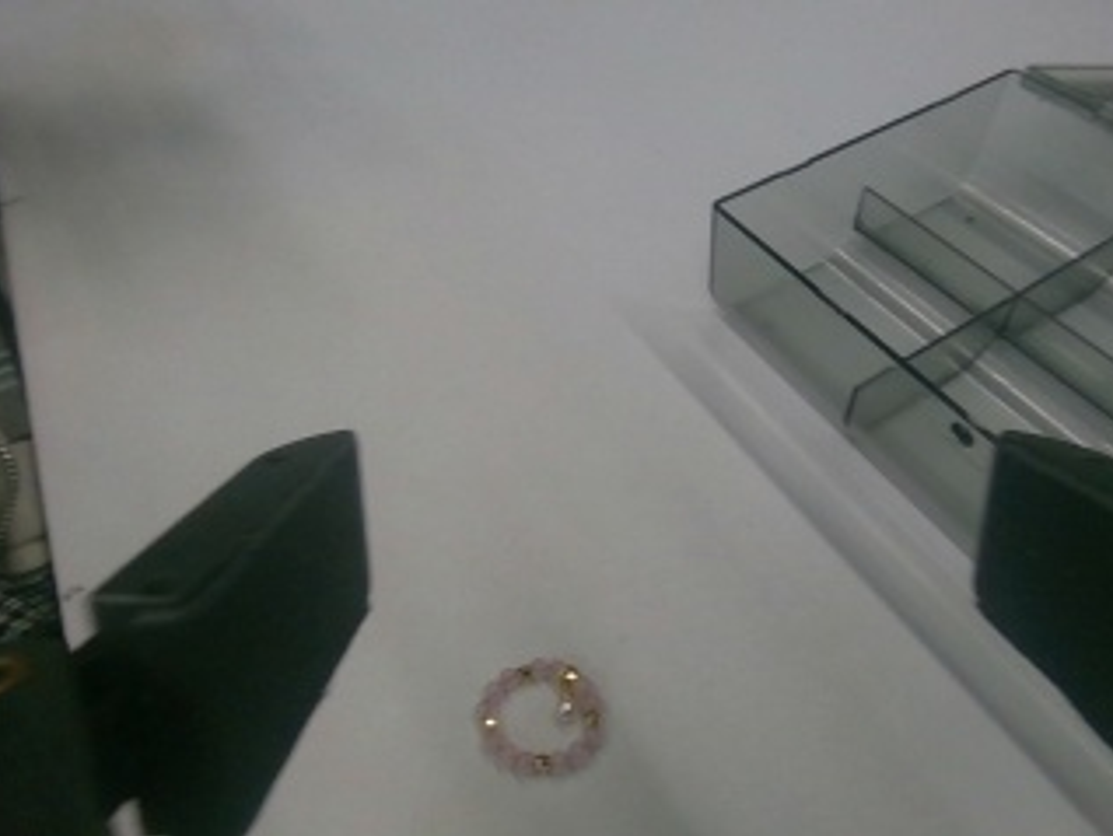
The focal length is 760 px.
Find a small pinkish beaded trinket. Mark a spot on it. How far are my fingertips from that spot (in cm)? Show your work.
Where the fingertips would meet: pixel (650, 463), depth ≈ 11.2 cm
Small pinkish beaded trinket: pixel (547, 673), depth ≈ 17.8 cm
Forward = object depth − fingertip depth = 17.8 − 11.2 = 6.6 cm
Right of the fingertips ≈ -1.9 cm
Down from the fingertips ≈ 5.3 cm
Total distance = √(forward² + right² + down²) = √(6.6² + (-1.9)² + 5.3²) = 8.7 cm
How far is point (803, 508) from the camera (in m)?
0.202
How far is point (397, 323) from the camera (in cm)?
25.1
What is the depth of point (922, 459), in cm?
18.6
